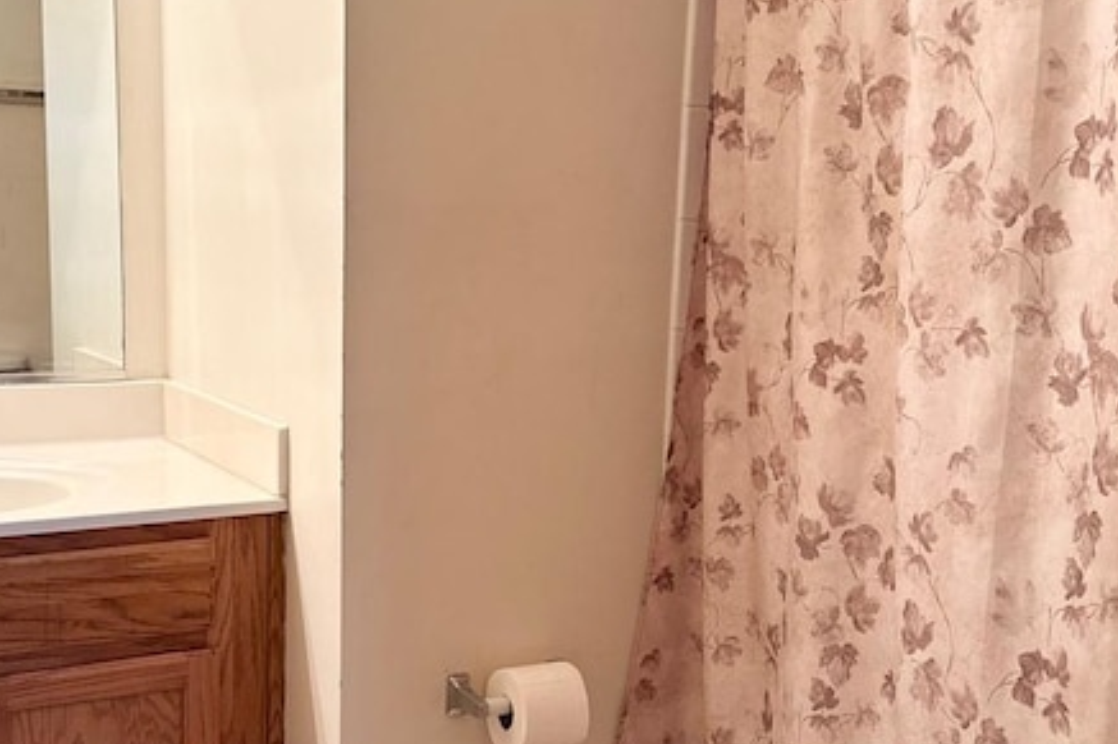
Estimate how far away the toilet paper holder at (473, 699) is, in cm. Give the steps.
Opposite edges: (443, 693), (512, 707)
Physical span ≈ 9.5 cm
Apparent span = sqrt((512 - 443)^2 + (707 - 693)^2) = 70 px
Focal length ≈ 1500 px
Distance from the camera = focal length * physical span / apparent span = 1500 * 9.5 / 70 = 203.6 cm
